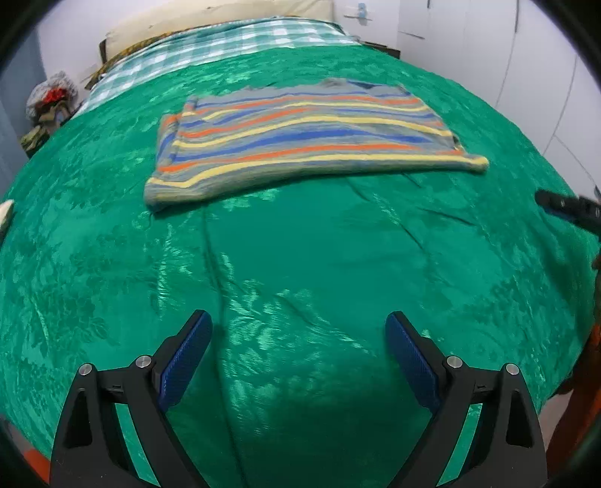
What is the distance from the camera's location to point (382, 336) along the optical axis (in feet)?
0.40

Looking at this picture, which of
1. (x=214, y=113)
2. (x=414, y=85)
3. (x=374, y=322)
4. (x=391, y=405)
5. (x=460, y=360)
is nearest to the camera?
(x=460, y=360)

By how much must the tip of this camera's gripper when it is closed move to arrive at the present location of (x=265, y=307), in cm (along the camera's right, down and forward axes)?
(-1.9, -0.1, 0.2)

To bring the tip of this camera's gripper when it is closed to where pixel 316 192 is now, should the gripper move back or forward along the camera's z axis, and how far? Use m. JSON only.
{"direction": "forward", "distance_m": 0.054}

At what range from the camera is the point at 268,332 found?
12.4 centimetres

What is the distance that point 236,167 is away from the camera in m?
0.18

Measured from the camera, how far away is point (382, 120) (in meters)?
0.25

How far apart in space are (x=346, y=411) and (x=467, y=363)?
8.4cm

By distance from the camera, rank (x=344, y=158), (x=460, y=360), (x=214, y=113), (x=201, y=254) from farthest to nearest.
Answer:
(x=214, y=113), (x=344, y=158), (x=201, y=254), (x=460, y=360)

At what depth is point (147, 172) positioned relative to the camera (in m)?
0.22

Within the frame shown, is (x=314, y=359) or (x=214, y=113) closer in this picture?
(x=314, y=359)

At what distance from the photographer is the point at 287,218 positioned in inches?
6.66

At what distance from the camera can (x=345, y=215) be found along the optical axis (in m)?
0.17

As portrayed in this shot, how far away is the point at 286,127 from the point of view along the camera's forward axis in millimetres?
229

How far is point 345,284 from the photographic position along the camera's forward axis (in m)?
0.14

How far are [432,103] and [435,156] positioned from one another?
0.840ft

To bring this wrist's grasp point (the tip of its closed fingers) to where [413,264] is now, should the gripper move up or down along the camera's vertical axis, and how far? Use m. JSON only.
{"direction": "up", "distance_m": 0.024}

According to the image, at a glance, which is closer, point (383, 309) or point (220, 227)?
point (383, 309)

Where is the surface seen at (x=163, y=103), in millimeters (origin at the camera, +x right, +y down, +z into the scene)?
(-296, -323, 374)

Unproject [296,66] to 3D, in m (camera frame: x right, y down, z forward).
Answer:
(-0.002, -0.478, 0.471)

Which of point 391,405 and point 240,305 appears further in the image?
point 240,305

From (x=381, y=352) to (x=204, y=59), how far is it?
1.30m

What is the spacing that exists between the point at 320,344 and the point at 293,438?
56mm

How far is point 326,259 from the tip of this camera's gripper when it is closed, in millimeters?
39

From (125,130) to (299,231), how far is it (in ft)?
1.40

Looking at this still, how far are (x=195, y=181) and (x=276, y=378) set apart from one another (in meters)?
0.16

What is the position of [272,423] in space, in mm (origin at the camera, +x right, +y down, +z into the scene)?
(-13, 91, 95)
